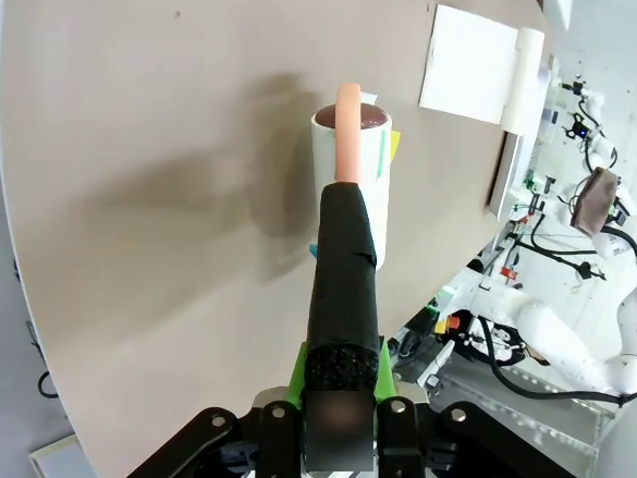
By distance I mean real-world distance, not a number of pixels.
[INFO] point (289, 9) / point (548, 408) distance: 454.9 cm.
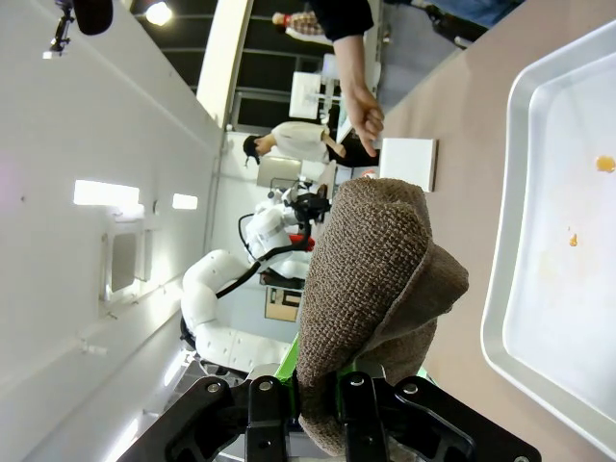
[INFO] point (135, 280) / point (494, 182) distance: 338.9 cm.
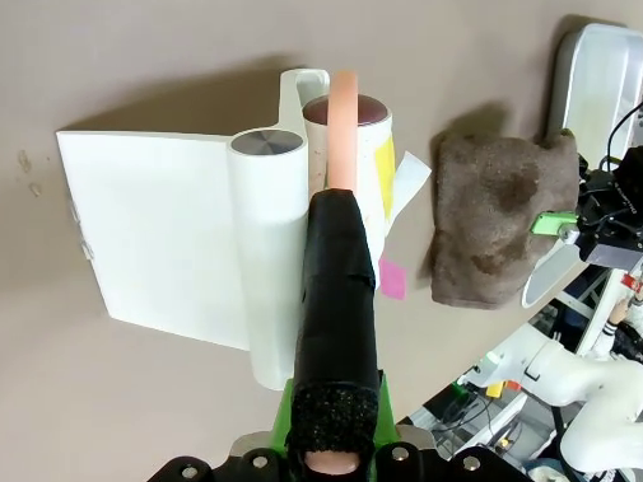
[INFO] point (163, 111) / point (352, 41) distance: 11.5 cm.
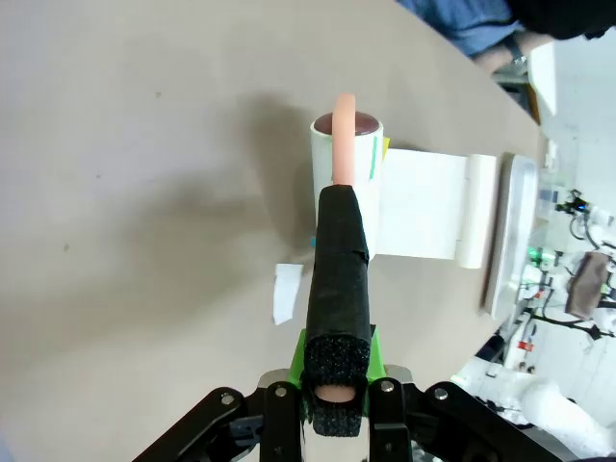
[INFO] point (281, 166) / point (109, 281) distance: 13.9 cm.
